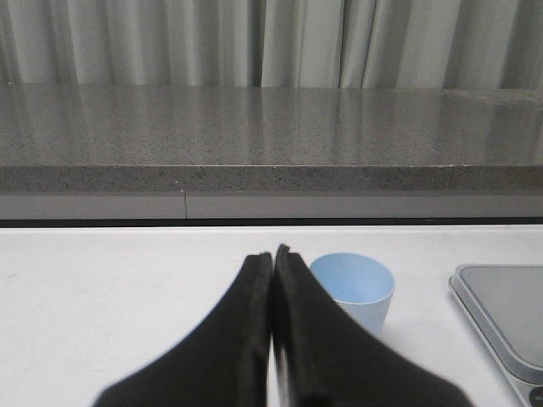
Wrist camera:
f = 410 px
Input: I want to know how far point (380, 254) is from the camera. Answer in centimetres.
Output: ~54.4 centimetres
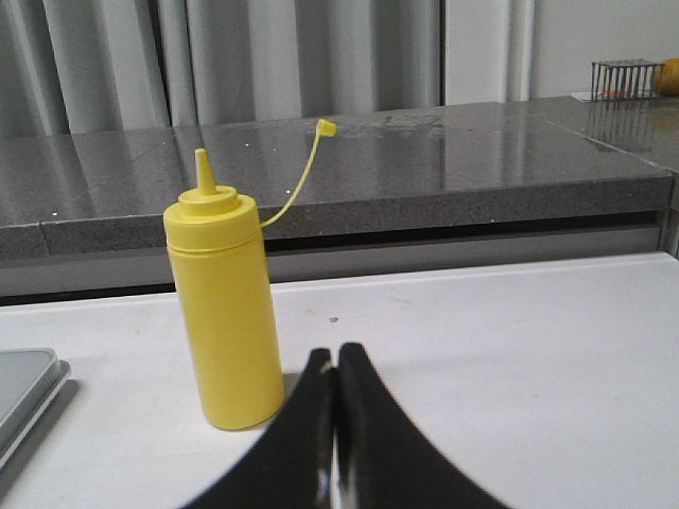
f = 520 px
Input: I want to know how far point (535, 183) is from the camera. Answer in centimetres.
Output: ~56.1 centimetres
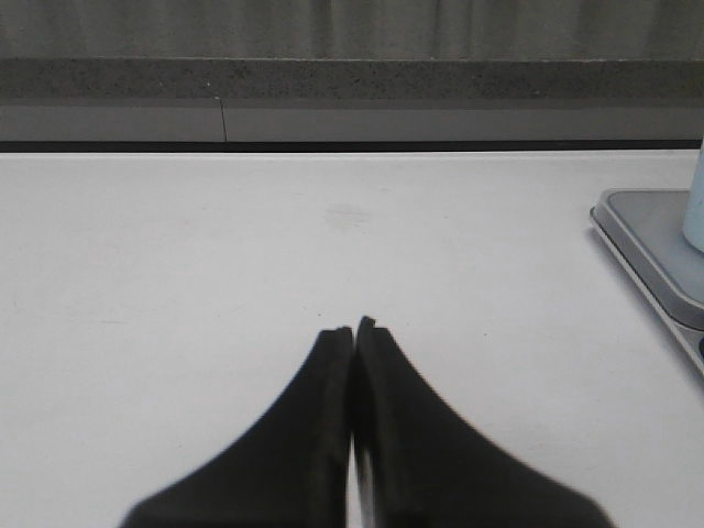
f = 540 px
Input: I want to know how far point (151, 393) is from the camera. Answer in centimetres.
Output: ~29.9 centimetres
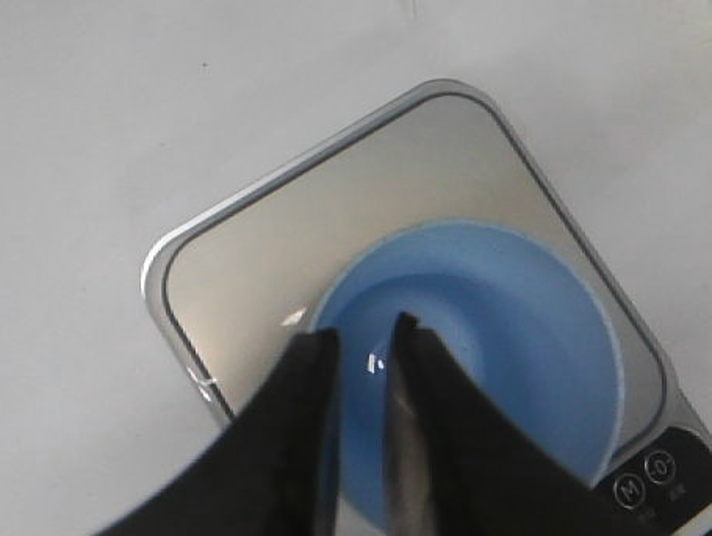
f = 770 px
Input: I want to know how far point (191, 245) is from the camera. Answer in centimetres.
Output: ~25.9 centimetres
